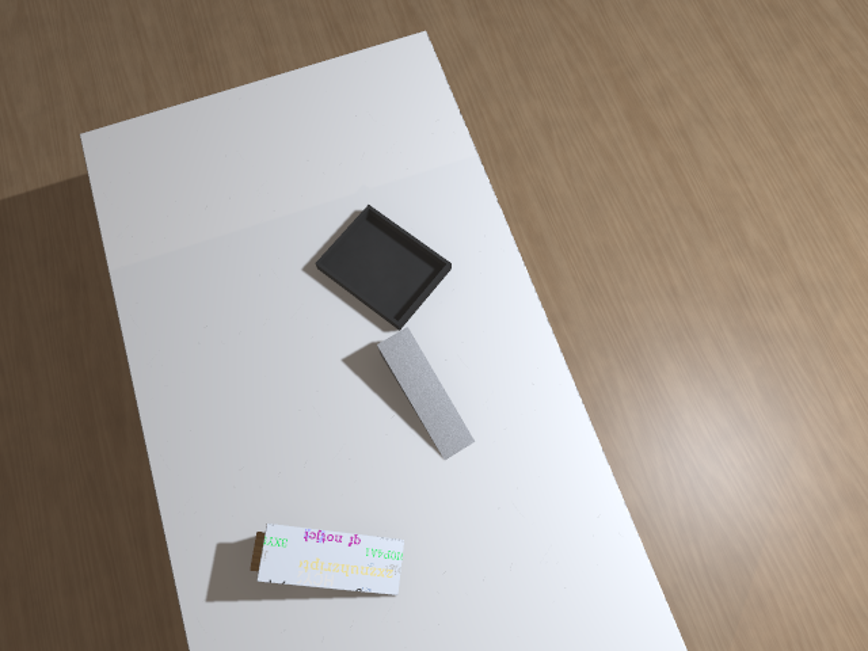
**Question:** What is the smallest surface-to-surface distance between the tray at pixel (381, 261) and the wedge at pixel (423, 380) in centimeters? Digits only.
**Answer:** 1.6

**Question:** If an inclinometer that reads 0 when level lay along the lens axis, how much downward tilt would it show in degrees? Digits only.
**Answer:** 71

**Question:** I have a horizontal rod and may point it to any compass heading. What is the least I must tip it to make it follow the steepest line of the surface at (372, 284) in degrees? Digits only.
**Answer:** 0

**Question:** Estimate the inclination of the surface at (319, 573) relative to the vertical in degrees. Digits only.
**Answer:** 70

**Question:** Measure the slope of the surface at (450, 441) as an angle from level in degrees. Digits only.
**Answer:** 16

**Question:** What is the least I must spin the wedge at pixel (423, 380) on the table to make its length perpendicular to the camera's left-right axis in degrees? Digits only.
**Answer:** 27

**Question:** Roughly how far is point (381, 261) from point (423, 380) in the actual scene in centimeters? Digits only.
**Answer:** 19.7

